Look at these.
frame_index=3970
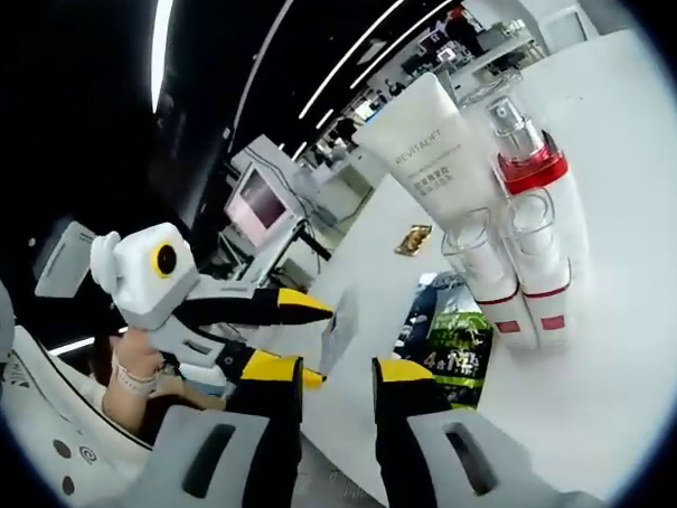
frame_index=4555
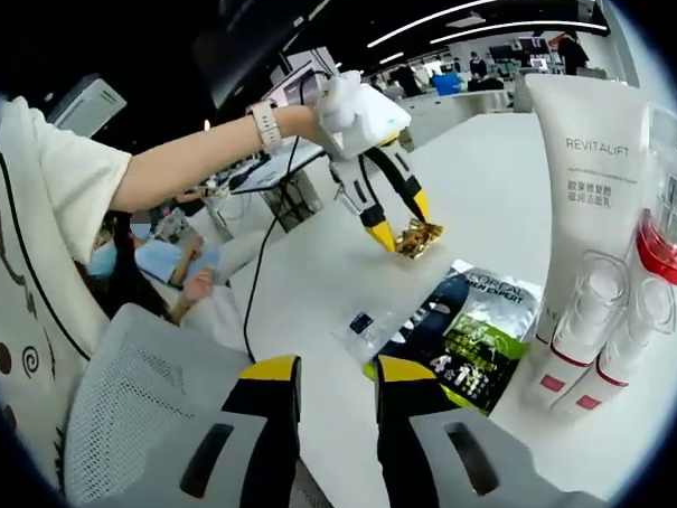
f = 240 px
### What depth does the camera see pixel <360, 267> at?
322 millimetres

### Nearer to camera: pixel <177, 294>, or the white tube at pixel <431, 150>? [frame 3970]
the white tube at pixel <431, 150>

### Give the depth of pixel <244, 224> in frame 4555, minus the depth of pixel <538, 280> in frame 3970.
1631 millimetres

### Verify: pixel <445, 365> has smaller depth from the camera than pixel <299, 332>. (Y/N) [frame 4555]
Y

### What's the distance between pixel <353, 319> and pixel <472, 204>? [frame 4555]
253 millimetres

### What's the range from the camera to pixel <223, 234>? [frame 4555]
1751 millimetres

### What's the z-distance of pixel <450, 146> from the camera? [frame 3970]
99 millimetres

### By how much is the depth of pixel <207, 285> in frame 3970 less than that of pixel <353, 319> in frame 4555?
63 millimetres

